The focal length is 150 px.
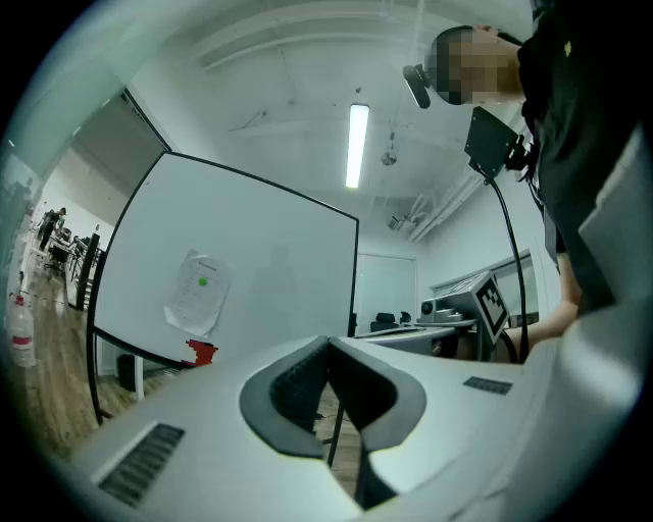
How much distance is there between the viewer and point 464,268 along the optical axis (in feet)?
6.672

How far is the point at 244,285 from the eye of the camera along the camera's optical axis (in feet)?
1.828

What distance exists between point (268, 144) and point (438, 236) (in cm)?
372.9

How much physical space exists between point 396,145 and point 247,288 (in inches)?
103.31

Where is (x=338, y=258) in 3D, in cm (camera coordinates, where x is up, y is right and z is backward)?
(1.1, 6.2, -80.0)

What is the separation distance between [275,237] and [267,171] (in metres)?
2.822

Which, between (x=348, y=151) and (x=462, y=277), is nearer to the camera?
(x=348, y=151)

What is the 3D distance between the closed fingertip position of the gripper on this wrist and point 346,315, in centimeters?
68.3

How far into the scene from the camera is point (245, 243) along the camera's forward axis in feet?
1.951

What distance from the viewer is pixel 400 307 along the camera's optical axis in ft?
9.308

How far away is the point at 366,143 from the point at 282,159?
4.940 ft

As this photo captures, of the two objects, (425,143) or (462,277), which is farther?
(462,277)

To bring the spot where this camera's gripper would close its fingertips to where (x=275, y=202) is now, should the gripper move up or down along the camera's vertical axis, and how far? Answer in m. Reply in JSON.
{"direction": "up", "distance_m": 0.335}

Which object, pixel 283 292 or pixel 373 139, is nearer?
pixel 283 292

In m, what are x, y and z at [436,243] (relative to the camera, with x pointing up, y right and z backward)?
(0.376, 2.372, -2.913)

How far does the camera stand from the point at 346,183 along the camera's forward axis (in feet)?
6.822

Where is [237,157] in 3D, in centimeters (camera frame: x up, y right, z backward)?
(194.9, -168.0, -234.9)

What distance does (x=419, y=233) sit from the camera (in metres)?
3.030

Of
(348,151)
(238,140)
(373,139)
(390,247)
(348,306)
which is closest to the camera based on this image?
(348,306)

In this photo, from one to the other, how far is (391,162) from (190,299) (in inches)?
83.33

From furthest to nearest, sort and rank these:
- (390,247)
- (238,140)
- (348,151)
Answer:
(390,247) → (238,140) → (348,151)

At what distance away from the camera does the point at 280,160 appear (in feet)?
8.143

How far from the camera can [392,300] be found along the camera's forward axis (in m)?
2.874

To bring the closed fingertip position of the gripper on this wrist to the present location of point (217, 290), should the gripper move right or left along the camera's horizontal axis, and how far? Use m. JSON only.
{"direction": "left", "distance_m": 0.416}

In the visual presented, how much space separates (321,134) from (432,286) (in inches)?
135.62

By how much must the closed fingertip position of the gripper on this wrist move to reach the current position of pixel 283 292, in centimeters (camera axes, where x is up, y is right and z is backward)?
(-8.0, -18.9, -51.7)

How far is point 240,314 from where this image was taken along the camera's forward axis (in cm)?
52.6
